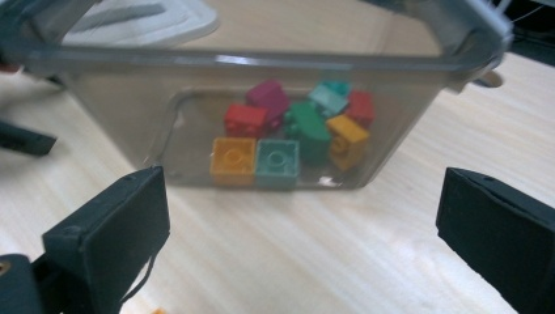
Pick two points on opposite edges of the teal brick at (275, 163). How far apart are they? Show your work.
Real span ≈ 2.9 cm
Edge pixels: (257, 163), (299, 163)
Apparent span = 299 − 257 = 42 px
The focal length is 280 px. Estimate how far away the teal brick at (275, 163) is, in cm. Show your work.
Depth = focal length × real span / apparent span = 280 × 2.9 / 42 = 19.3 cm
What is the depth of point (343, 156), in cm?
18.9
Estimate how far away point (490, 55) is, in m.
0.127
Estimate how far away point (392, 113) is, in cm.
15.4
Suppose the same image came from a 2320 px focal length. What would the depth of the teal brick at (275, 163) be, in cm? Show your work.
Depth = focal length × real span / apparent span = 2320 × 2.9 / 42 = 160.2 cm
